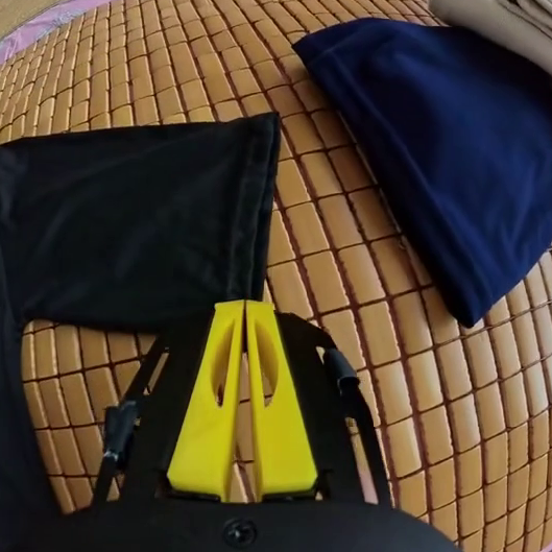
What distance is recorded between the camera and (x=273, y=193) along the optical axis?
0.201 m

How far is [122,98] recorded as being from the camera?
0.232 m

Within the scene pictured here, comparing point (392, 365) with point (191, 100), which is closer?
point (392, 365)

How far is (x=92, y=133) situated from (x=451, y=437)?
0.377m

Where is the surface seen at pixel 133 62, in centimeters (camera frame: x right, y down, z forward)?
(-14.5, -23.5, 24.6)

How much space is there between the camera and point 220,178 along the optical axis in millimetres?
201

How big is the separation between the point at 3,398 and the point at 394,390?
0.301 m

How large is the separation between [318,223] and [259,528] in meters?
0.176

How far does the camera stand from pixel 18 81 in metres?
0.263

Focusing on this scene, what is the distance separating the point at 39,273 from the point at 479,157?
333mm

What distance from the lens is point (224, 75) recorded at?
232 millimetres

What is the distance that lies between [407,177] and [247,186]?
105 mm

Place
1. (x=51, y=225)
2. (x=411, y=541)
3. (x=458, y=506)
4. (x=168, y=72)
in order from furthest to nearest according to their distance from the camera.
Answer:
(x=168, y=72) > (x=51, y=225) > (x=458, y=506) > (x=411, y=541)

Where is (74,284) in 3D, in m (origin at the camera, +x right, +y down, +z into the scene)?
(-0.148, 0.004, 0.184)

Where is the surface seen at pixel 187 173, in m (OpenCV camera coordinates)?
(-0.064, -0.076, 0.203)

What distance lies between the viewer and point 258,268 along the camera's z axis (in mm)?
185

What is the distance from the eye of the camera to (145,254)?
18.8cm

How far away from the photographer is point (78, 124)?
22.8cm

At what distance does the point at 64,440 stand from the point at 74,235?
0.158 meters

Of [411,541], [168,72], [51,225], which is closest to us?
[411,541]

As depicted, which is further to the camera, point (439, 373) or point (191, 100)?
point (191, 100)

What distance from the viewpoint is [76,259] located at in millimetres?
188

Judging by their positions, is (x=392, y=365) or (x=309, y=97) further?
(x=309, y=97)
